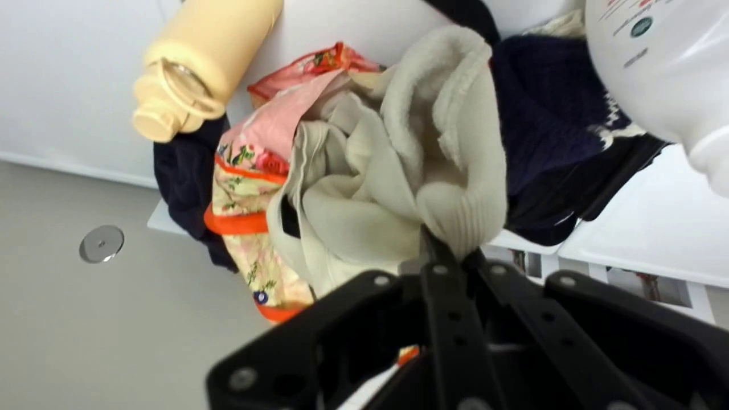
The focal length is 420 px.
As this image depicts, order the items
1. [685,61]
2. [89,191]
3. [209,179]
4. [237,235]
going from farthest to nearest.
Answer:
1. [89,191]
2. [209,179]
3. [237,235]
4. [685,61]

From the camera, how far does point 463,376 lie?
0.076m

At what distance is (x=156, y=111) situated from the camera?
39.4 cm

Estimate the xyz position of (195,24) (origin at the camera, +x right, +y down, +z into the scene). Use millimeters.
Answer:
(-172, -183, 419)

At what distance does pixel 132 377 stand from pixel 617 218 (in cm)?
100.6

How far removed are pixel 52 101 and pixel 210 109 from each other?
62.4 cm

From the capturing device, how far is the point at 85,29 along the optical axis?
65.3 cm

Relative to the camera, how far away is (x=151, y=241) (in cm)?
102.2

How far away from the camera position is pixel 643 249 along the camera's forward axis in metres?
0.842

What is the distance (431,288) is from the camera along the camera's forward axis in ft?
0.379

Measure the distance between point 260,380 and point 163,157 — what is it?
0.773 m

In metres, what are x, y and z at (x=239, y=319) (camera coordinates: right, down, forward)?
(-0.282, 0.249, 0.925)

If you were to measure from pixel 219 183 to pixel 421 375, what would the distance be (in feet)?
1.638

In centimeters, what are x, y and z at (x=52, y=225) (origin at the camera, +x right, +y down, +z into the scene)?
(-78.0, 4.6, 103.6)

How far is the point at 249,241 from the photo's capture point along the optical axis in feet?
1.912

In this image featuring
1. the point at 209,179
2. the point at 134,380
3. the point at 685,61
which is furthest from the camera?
the point at 134,380

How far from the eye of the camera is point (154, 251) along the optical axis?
1.009 meters

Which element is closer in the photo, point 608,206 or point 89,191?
point 608,206

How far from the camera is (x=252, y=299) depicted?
95.3 cm

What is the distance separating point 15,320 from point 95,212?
286 millimetres

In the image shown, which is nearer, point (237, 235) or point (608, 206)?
point (237, 235)

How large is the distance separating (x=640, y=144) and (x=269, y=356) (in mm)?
540
